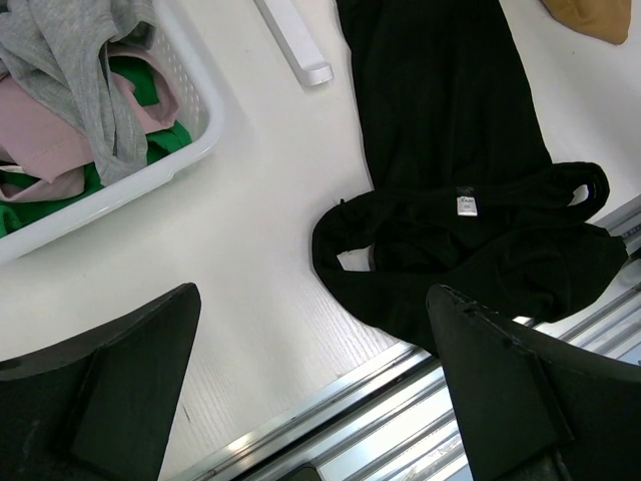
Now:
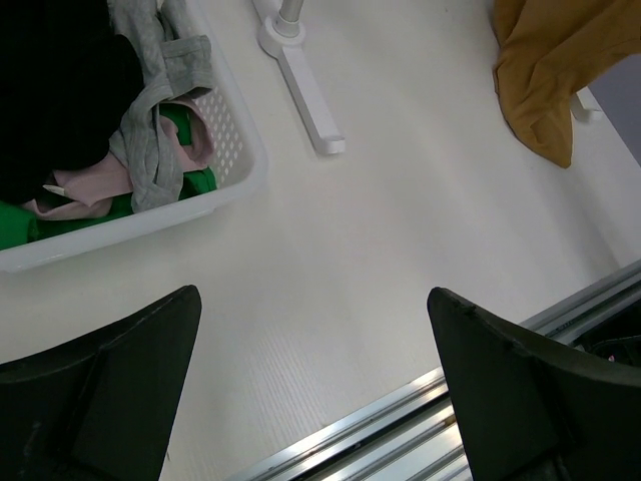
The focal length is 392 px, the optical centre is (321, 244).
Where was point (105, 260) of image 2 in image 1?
[98, 234]
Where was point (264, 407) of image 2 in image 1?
[273, 359]
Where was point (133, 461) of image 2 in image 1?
on the gripper
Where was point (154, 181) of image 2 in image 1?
[114, 149]
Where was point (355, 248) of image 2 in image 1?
[355, 183]
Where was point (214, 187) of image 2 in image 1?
[190, 143]
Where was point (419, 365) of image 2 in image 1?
hidden
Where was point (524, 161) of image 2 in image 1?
[561, 47]
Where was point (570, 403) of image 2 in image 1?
on the gripper
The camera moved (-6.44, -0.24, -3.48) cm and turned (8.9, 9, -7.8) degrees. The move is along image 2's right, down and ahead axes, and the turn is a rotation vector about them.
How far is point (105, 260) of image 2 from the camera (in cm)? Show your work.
Match in image 1: (98, 234)
Lens distortion: small
Without the rotation = (98, 234) rotated by (-8.9, -9, 7.8) degrees = (7, 259)
Shift in x = 7 - 105 = -98 px
Pixels from centre = 7 - 321 = -314 px
Depth = (focal length * move right - pixels from centre * move ahead) / shift = (392 * (-6.44) - (-314) * (-3.48)) / (-98) = (-2524.48 - 1092.72) / (-98) = -3617.2 / (-98) = 36.9 cm
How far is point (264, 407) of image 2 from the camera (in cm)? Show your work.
Match in image 1: (273, 359)
Lens distortion: small
Without the rotation = (273, 359) rotated by (-8.9, -9, 7.8) degrees = (182, 422)
Shift in x = 182 - 264 = -82 px
Pixels from centre = 182 - 321 = -139 px
Depth = (focal length * move right - pixels from centre * move ahead) / shift = (392 * (-6.44) - (-139) * (-3.48)) / (-82) = (-2524.48 - 483.72) / (-82) = -3008.2 / (-82) = 36.7 cm
